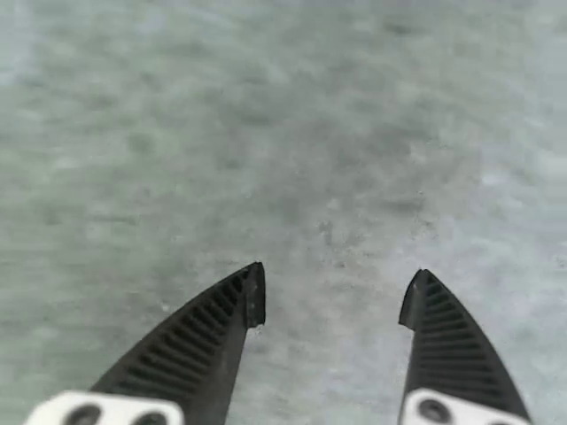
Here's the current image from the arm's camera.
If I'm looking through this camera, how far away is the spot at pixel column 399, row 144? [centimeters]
Around 14.6 cm

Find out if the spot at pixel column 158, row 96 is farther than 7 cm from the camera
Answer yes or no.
Yes

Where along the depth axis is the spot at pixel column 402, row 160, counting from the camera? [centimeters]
Around 14.8 cm

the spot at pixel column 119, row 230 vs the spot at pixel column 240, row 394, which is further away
The spot at pixel column 240, row 394

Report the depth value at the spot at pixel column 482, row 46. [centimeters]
Around 14.2 cm

